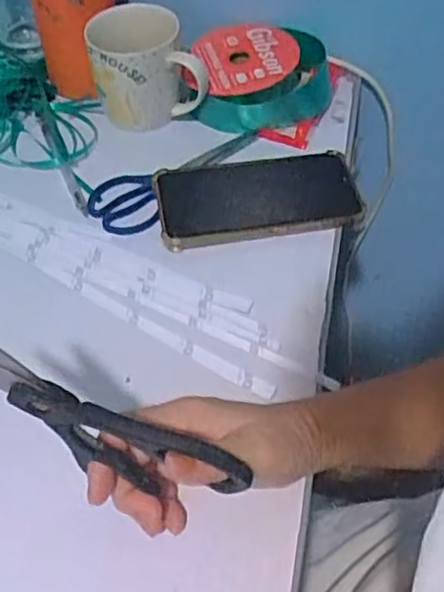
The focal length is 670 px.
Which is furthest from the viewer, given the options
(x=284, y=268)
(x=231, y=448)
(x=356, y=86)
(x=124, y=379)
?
(x=356, y=86)

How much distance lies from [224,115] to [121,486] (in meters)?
0.373

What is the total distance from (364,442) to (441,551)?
106 millimetres

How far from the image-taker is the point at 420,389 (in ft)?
1.347

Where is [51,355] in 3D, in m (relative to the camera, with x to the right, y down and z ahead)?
(-0.126, 0.044, 0.492)

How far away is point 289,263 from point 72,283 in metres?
0.173

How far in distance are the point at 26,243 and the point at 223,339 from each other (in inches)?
7.52

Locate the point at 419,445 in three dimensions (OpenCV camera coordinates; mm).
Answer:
(115, 87, 404)

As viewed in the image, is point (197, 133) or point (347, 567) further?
point (197, 133)

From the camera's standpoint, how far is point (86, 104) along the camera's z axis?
2.145ft

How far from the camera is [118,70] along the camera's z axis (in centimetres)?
57.6

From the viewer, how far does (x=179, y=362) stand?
0.481 meters

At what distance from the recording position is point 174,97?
0.619 m

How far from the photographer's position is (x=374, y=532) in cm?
55.3

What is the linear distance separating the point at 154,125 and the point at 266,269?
0.207m

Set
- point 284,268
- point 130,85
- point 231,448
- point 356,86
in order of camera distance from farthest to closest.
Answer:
point 356,86 > point 130,85 > point 284,268 > point 231,448

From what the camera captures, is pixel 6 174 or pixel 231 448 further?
pixel 6 174

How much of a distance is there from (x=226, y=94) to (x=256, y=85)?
28 mm

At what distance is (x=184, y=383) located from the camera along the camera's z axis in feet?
1.549

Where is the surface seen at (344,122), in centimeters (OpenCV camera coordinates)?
(11.5, -16.4, 63.8)

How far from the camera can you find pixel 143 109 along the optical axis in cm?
62.1

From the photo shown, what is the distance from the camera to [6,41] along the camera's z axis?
690 millimetres

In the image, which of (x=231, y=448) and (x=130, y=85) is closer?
(x=231, y=448)
